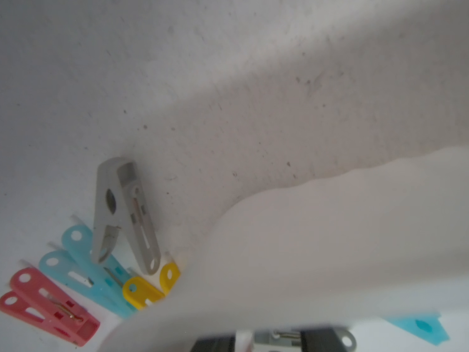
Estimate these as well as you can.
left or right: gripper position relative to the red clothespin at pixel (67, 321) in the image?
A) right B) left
A)
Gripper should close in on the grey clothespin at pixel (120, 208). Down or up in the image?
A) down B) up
B)
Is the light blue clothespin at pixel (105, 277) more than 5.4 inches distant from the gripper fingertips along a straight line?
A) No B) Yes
A)
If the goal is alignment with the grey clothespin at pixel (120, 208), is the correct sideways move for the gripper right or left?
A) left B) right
A)
